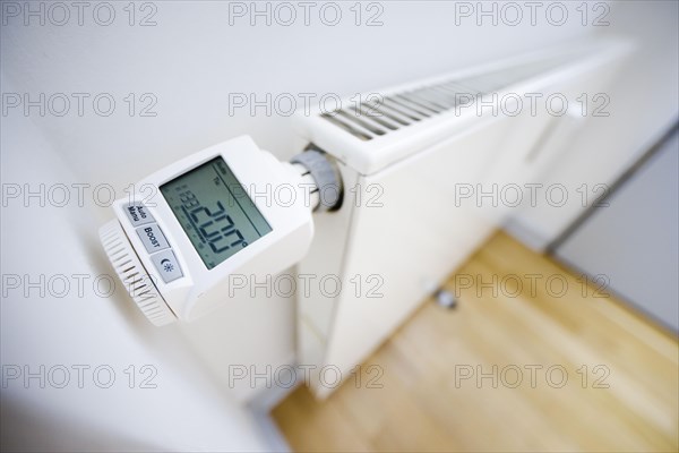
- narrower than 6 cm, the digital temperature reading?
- yes
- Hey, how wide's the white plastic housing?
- 5.2 cm
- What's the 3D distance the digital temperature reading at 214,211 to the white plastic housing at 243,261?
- 2.7 cm
